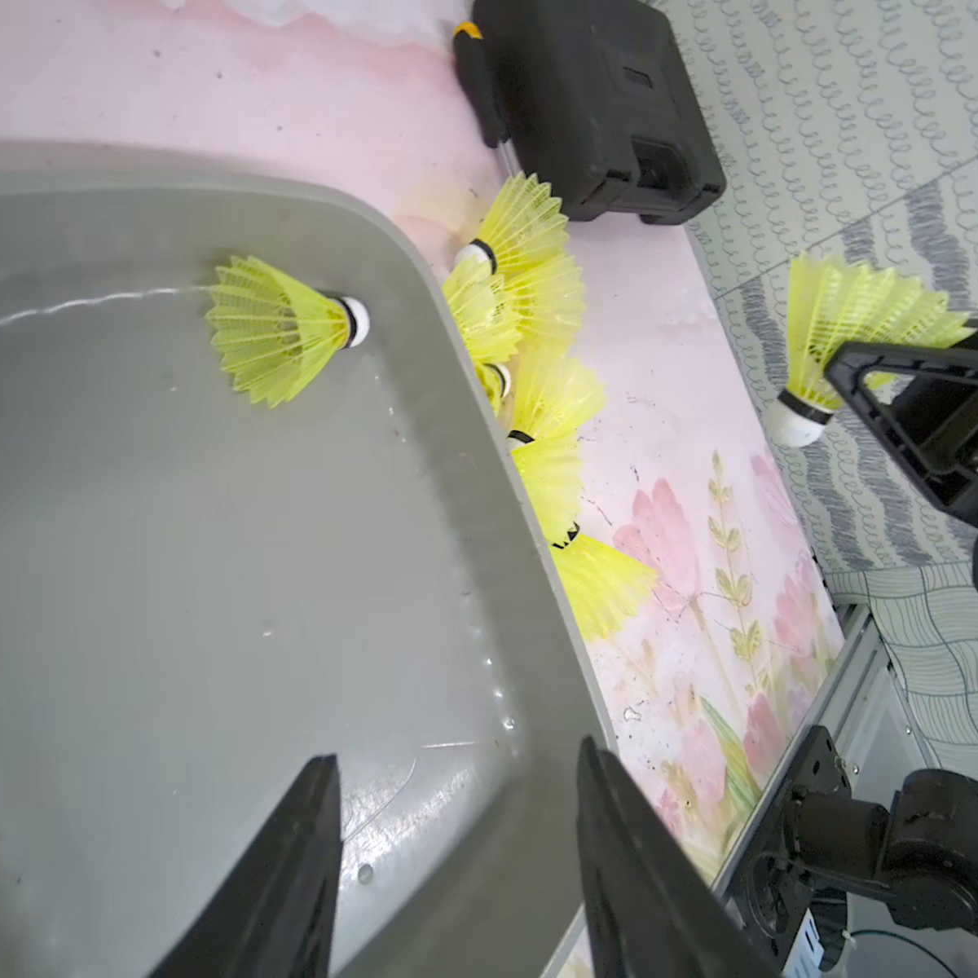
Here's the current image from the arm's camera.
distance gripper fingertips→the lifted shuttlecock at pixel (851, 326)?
approx. 0.251 m
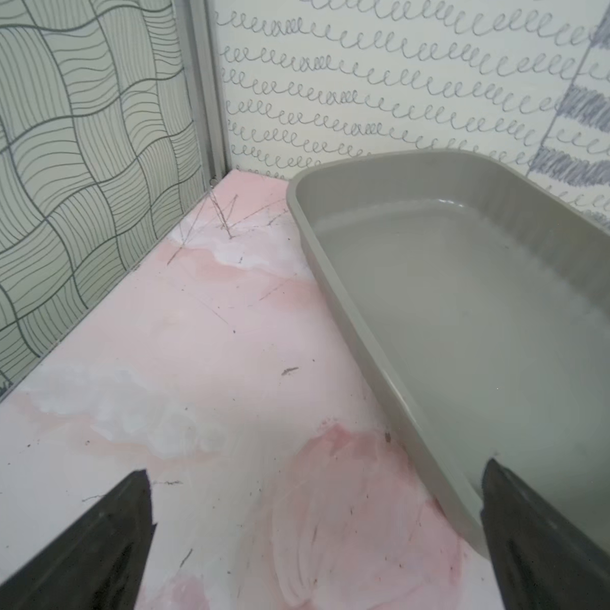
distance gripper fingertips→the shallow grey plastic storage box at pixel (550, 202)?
approx. 0.356 m
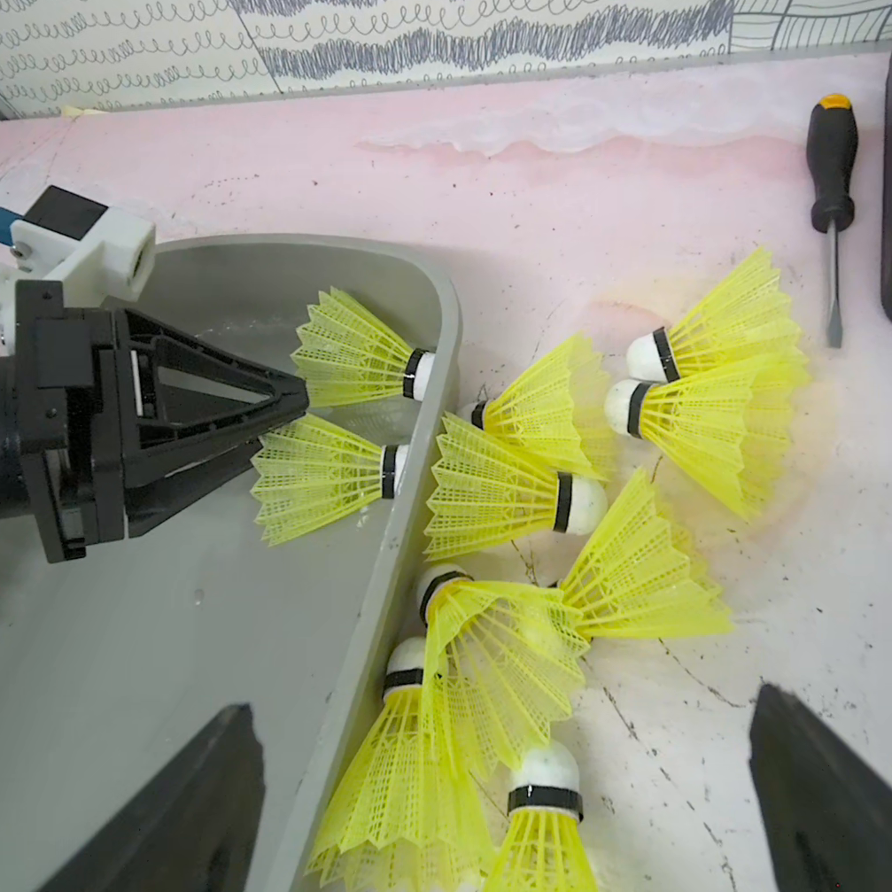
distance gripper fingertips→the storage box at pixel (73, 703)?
approx. 0.299 m
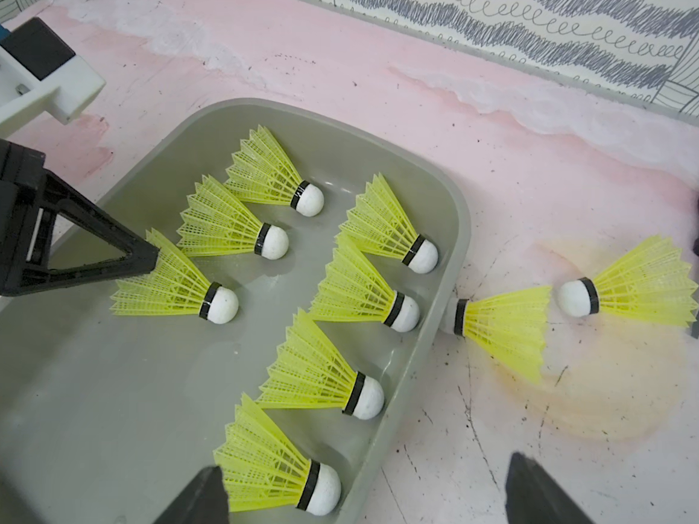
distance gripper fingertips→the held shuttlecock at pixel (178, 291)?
approx. 0.237 m
